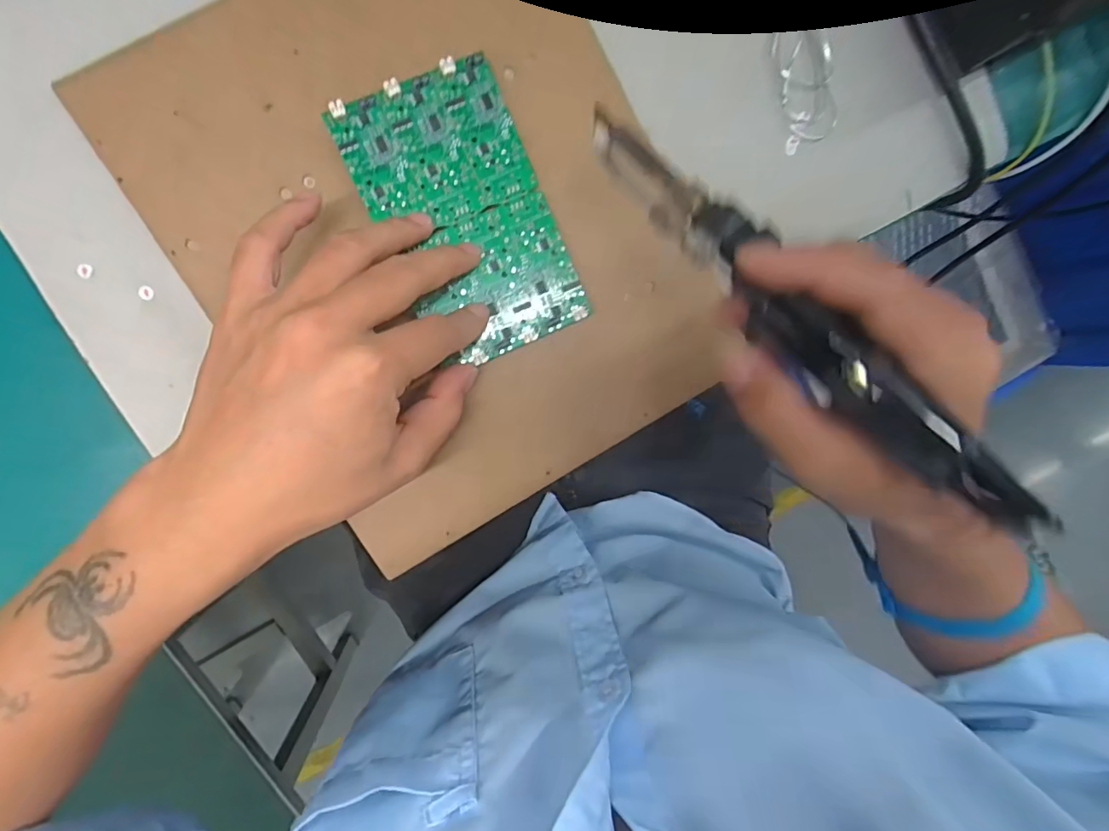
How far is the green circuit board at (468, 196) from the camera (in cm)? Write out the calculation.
Opposite edges: (392, 78), (507, 353)
Physical size parallel to the image plane ≈ 14.9 cm
Size in the image = √((507 - 392)² + (353 - 78)²) = 298 px
Focal length ≈ 530 px
Depth = focal length · physical size / size in the image = 530 · 14.9 / 298 = 26.5 cm
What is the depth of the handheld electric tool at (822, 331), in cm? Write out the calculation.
Opposite edges: (595, 110), (1019, 534)
Physical size parallel to the image plane ≈ 21.7 cm
Size in the image = √((1019 - 595)² + (534 - 110)²) = 600 px
Depth = focal length · physical size / size in the image = 530 · 21.7 / 600 = 19.2 cm
